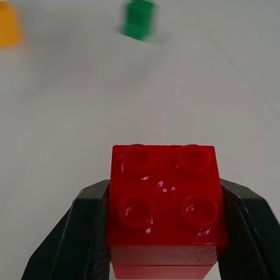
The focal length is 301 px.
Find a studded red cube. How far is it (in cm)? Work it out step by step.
Position in the image: (166, 209)
Endpoints: (109, 211), (225, 212)
Span in pixels = sqrt((225 - 109)^2 + (212 - 211)^2) = 116 px
Actual span: about 3.1 cm
Distance = focal length * actual span / span in pixels = 301 * 3.1 / 116 = 8.0 cm
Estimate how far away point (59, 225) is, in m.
0.070
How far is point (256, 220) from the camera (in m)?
0.068
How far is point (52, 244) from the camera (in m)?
0.065
